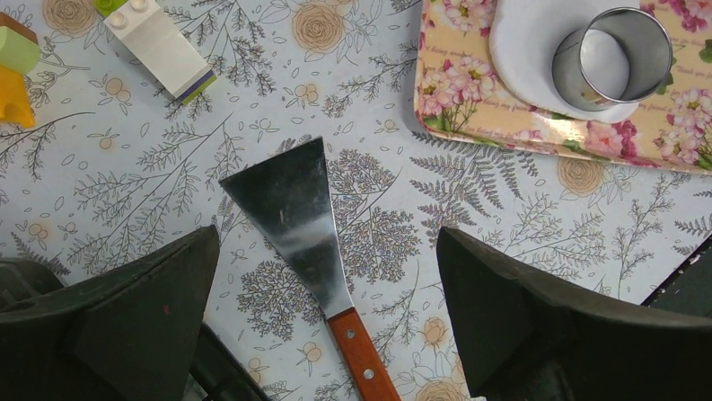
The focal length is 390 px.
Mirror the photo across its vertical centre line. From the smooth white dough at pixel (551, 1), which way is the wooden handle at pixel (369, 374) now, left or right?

Right

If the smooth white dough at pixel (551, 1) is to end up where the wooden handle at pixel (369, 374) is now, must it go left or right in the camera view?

Left

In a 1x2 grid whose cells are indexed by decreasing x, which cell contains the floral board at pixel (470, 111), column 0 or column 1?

Column 0

